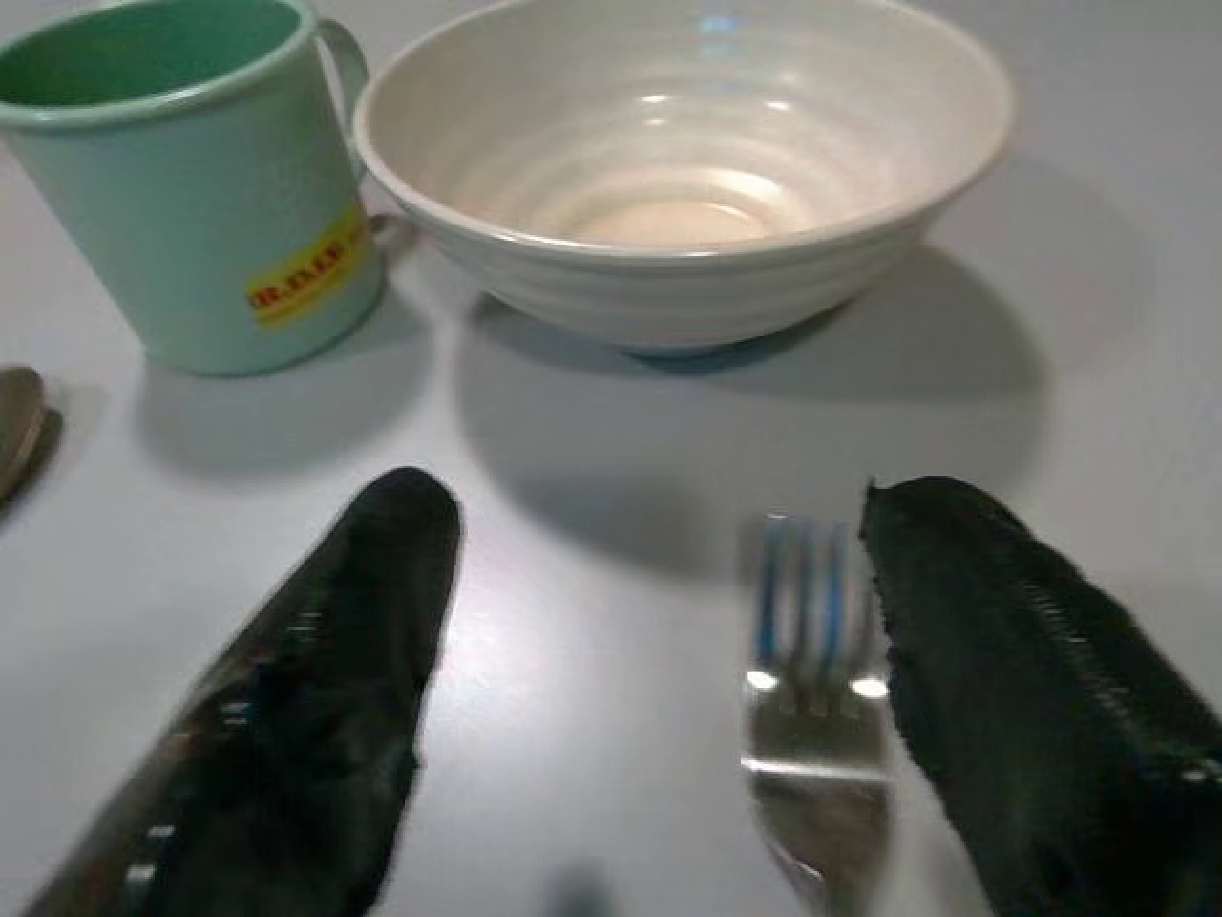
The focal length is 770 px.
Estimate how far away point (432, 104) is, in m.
0.231
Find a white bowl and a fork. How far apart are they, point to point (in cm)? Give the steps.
White bowl: pixel (684, 165), depth ≈ 24.7 cm
Fork: pixel (816, 736), depth ≈ 14.5 cm
Difference across the image ≈ 14.8 cm
Depth difference = 24.7 - 14.5 = 10.2 cm
Distance = √(difference across the image² + depth difference²) = √(14.8² + 10.2²) = 18.0 cm
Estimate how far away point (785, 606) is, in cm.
16.4
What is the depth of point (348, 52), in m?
0.216
